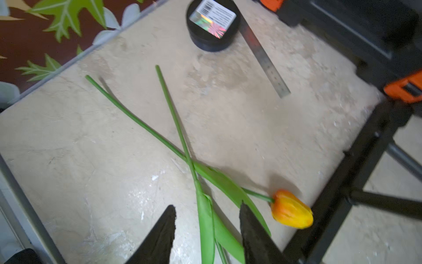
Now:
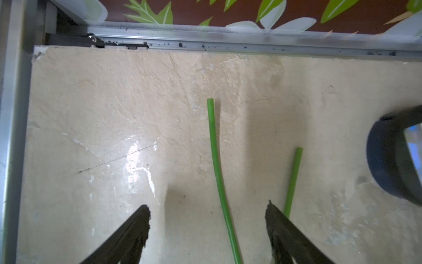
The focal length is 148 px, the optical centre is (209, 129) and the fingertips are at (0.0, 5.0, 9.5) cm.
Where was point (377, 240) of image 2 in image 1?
[226, 76]
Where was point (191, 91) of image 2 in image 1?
[83, 83]
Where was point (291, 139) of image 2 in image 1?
[150, 66]
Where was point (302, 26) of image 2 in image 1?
[135, 12]
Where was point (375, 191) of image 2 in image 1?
[210, 55]
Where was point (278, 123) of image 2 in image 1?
[139, 64]
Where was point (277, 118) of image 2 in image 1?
[136, 62]
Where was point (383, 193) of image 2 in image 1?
[215, 54]
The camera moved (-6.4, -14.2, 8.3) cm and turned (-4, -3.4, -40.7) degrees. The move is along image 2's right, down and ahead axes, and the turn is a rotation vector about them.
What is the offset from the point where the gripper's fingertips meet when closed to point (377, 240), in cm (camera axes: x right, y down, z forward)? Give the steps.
Match in image 1: (226, 76)
Lens distortion: small, but non-square pixels can throw off triangulation
Depth by eye ≈ 13.2 cm
Right of the camera ≈ 15.0 cm
Down from the camera ≈ 9.3 cm
From the fingertips = (right, down, depth) - fingertips = (15.0, 9.3, 13.2) - (0.0, 5.0, 9.5) = (15.0, 4.3, 3.7) cm
If I closed now, would that point be between the fingertips? no
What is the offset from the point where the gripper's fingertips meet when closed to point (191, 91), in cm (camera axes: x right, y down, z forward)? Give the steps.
Match in image 1: (83, 83)
Lens distortion: small
Without the rotation = (83, 83) rotated by (4, 3.4, 40.7) degrees = (155, 5)
Disparity in y = 5 - 91 = -86 px
Pixels from centre = 5 - 129 = -124 px
Depth = (focal length * move down - pixels from centre * move ahead) / disparity = (148 * (-14.2) - (-124) * 8.3) / (-86) = (-2101.6 - (-1029.2)) / (-86) = -1072.4 / (-86) = 12.5 cm
Right of the camera ≈ -1.5 cm
Down from the camera ≈ -3.0 cm
From the fingertips = (right, down, depth) - fingertips = (-1.5, -3.0, 12.5) - (0.0, 5.0, 9.5) = (-1.5, -8.0, 3.0) cm
If I closed now, would that point be between the fingertips? no
